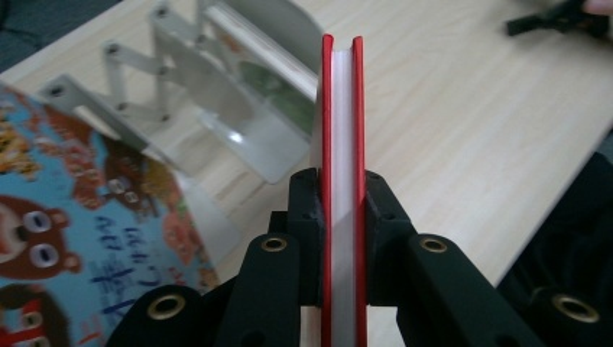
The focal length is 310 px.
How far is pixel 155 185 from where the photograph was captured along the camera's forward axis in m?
0.300

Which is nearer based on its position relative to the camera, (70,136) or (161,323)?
(161,323)

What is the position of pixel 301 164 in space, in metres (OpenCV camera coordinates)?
(-0.006, -0.011, 0.375)

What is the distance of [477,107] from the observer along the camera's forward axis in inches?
16.32

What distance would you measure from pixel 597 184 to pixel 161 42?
62.0 centimetres

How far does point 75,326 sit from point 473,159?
0.409m

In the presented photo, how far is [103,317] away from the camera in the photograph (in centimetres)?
16.3

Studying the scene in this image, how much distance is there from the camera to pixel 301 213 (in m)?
0.082

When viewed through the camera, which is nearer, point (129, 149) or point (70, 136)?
point (70, 136)

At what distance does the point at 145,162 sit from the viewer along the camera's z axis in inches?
12.01

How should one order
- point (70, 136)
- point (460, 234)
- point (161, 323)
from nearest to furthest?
point (161, 323)
point (70, 136)
point (460, 234)

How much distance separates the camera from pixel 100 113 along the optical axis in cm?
26.2

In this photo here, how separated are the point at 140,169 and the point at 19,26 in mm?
1417

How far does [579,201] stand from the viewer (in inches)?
18.44

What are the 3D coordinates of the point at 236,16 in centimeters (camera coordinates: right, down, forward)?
(-6.7, -14.9, 29.7)

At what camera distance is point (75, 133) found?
22.2 cm

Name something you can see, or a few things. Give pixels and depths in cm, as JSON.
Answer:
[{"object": "white page block", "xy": [340, 145], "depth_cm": 9.5}]

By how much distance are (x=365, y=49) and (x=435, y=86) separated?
0.108 metres
